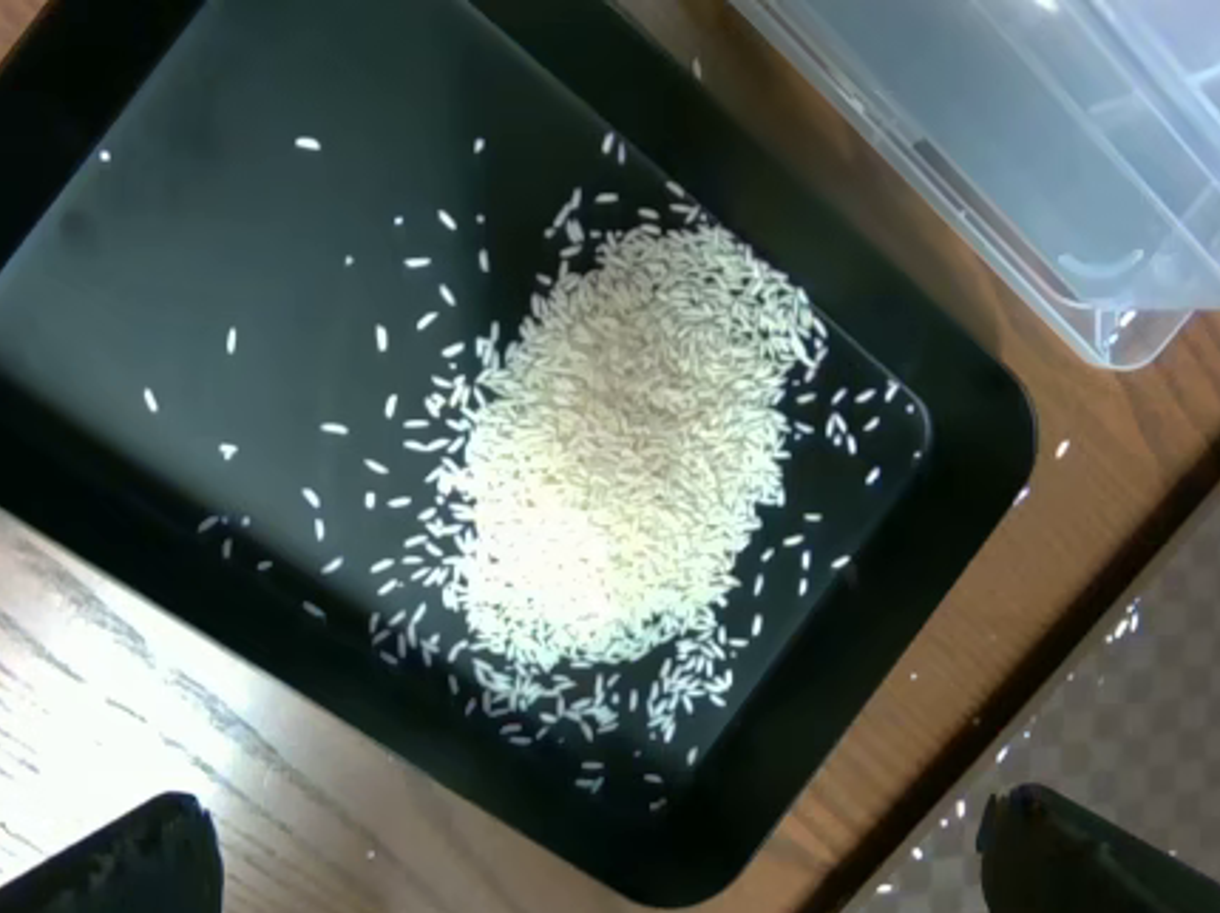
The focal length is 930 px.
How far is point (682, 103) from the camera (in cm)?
24.6
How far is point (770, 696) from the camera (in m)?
0.301
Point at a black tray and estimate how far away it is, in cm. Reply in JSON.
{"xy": [117, 222], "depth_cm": 24.6}
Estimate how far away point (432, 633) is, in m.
0.279
